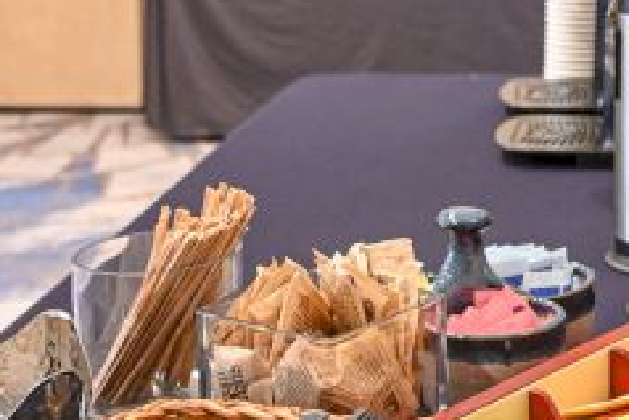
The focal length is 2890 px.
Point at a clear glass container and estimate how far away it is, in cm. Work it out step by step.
Position in the image: (331, 363)
Edges: (199, 360), (447, 365)
Size in the image = √((447 - 199)² + (365 - 360)²) = 248 px
Actual size ≈ 13.6 cm
Depth = focal length · actual size / size in the image = 2890 · 13.6 / 248 = 158.5 cm
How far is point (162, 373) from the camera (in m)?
1.725
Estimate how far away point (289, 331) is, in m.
1.574
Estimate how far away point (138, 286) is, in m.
1.723
